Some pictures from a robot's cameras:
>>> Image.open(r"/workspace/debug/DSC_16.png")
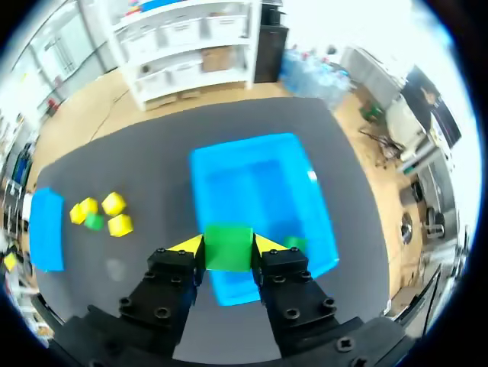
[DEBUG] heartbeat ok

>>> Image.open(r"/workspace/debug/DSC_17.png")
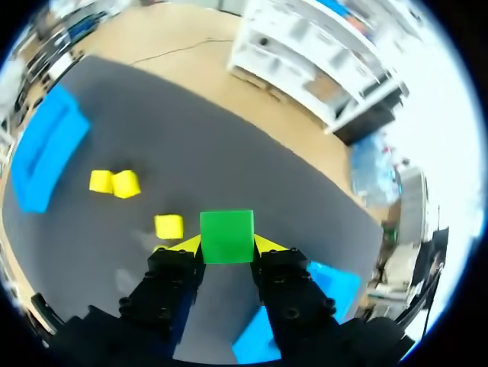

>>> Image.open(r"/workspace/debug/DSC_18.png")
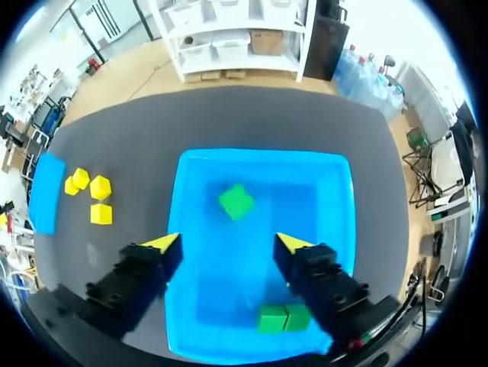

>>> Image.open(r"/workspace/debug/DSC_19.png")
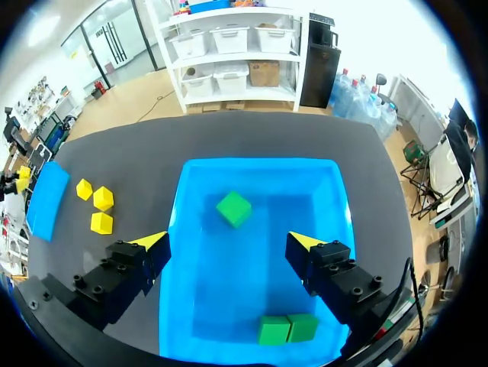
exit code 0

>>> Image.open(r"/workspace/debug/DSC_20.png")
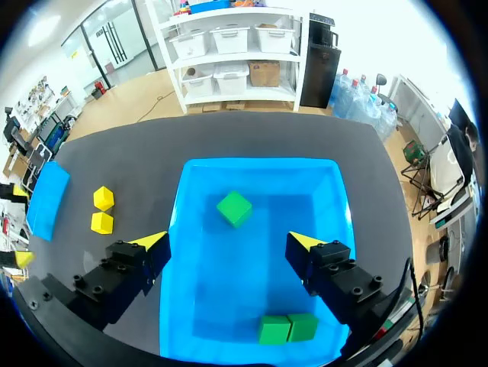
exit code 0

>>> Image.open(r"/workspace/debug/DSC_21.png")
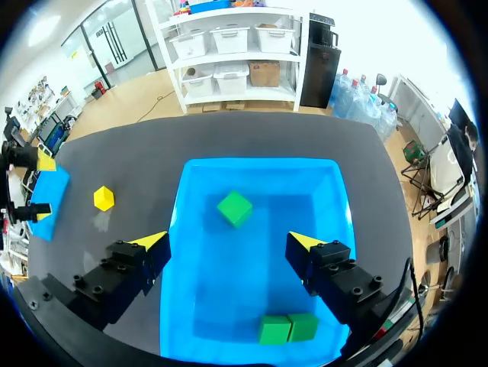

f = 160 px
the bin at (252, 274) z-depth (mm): 164
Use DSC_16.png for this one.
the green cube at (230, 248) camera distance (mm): 114
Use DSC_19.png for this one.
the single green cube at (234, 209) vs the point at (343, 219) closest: point at (343, 219)
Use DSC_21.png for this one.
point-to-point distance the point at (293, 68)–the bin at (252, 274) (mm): 1686
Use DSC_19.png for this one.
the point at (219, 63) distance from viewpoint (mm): 1231
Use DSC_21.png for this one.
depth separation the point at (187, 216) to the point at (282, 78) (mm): 1225
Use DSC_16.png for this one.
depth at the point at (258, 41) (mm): 1004
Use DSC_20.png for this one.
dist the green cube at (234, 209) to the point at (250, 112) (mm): 213
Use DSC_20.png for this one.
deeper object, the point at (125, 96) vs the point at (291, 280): point at (125, 96)
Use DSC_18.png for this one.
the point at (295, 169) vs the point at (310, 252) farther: point at (295, 169)
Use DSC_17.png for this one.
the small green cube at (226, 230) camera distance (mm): 118
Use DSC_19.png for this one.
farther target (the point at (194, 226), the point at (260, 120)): point at (260, 120)
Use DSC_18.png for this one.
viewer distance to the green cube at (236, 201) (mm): 170
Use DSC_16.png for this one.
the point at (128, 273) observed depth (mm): 221
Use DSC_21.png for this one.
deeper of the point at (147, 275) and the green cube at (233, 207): green cube at (233, 207)
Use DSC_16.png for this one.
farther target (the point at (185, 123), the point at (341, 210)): point at (185, 123)
